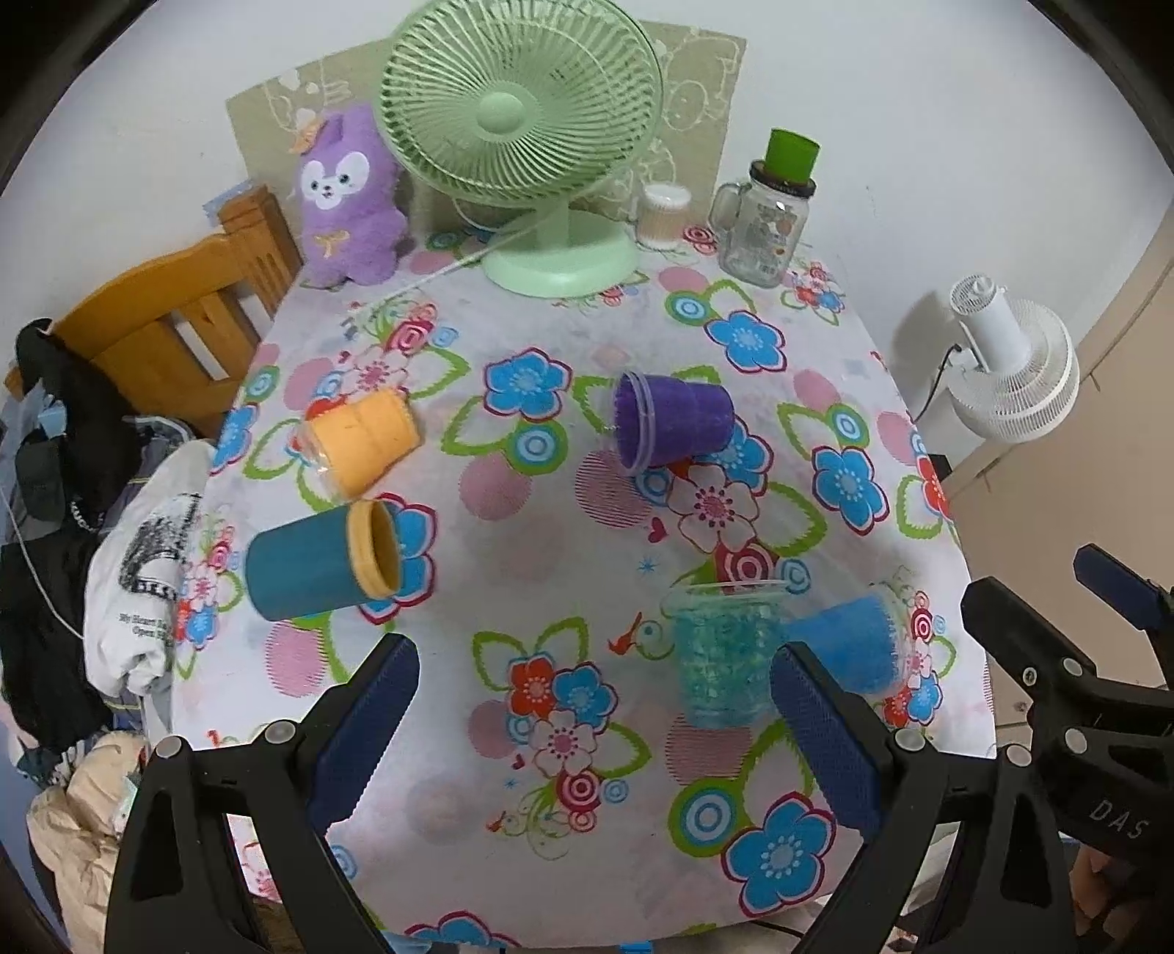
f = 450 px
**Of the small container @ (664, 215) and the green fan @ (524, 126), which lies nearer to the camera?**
the green fan

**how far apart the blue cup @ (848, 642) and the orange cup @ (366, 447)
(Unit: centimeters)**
about 33.7 cm

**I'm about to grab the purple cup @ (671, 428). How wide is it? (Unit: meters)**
about 0.059 m

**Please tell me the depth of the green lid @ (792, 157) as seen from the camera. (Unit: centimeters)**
about 30.8 cm

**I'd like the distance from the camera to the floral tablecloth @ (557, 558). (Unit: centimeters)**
about 30.7 cm

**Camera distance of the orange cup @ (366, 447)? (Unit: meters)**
about 0.285 m

